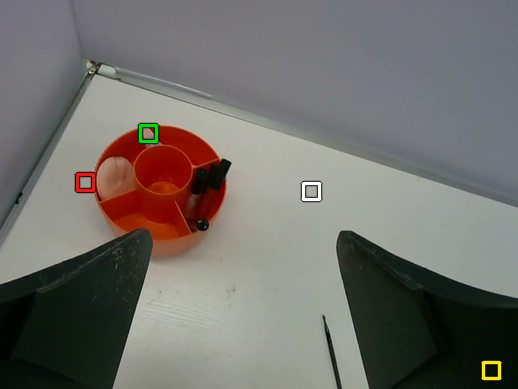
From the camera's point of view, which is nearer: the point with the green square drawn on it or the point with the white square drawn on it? the point with the green square drawn on it
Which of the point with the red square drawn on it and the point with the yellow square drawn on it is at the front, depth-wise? the point with the yellow square drawn on it
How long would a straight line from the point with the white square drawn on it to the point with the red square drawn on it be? 34.3 cm
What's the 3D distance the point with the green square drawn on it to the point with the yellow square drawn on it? 38.5 cm
